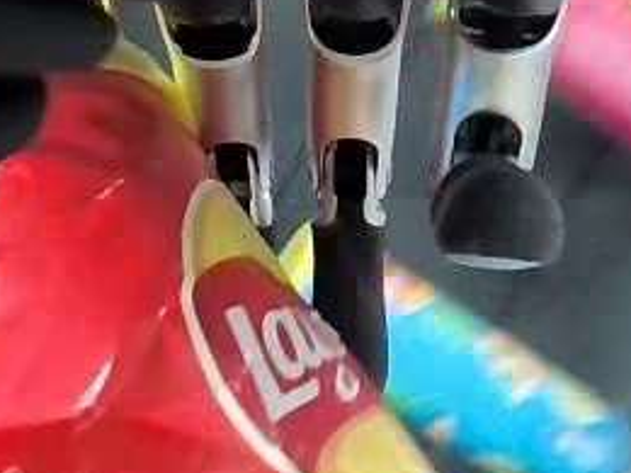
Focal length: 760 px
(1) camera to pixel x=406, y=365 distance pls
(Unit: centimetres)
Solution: 35.3cm
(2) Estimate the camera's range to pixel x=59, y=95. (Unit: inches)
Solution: 4.3in
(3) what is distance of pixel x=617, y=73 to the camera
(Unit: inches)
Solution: 14.4in
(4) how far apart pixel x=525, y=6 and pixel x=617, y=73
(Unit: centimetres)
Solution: 28.6cm
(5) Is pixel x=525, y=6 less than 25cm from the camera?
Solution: yes
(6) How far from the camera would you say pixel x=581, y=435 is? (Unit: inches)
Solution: 14.5in
